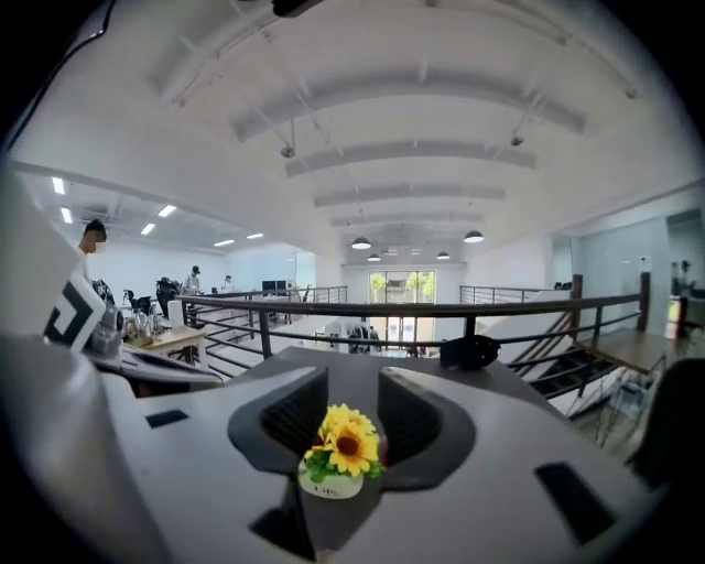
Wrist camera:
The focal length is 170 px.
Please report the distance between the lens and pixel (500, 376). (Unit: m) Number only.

0.516

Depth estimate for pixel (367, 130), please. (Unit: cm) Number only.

222.8

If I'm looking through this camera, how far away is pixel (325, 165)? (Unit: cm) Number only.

303.5

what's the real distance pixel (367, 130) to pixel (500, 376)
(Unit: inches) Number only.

137.1

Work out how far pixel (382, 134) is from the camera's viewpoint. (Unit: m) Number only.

2.320

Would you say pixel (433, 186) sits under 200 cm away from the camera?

no

